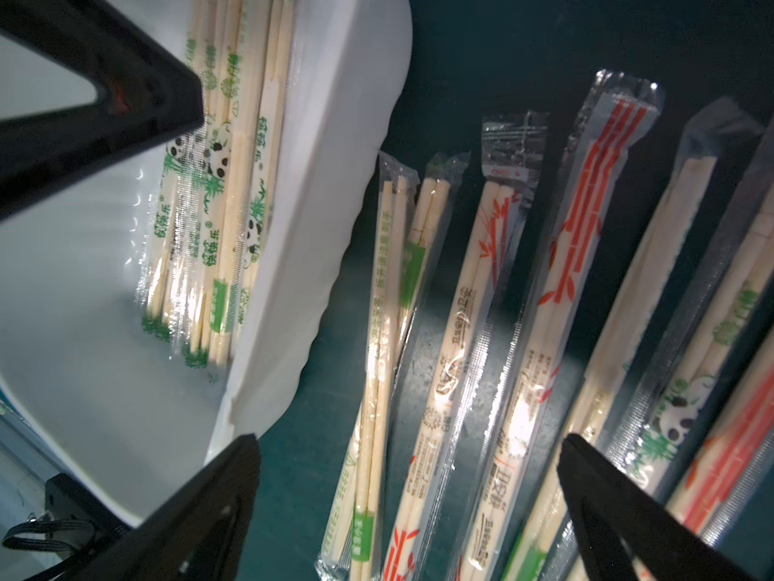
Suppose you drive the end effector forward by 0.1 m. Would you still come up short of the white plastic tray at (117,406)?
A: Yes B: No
B: No

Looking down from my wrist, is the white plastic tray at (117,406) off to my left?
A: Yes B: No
A: Yes

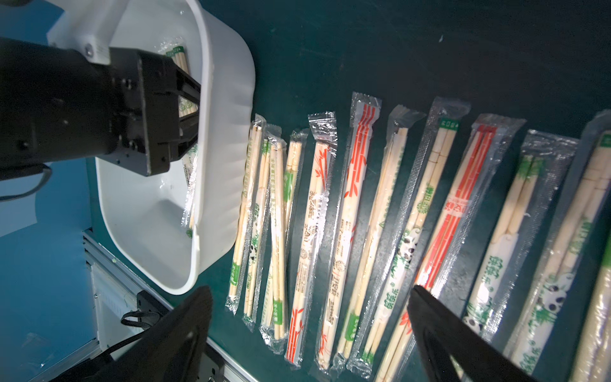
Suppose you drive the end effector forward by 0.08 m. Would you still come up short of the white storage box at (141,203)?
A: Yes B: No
A: Yes

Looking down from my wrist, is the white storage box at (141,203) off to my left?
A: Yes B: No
A: Yes

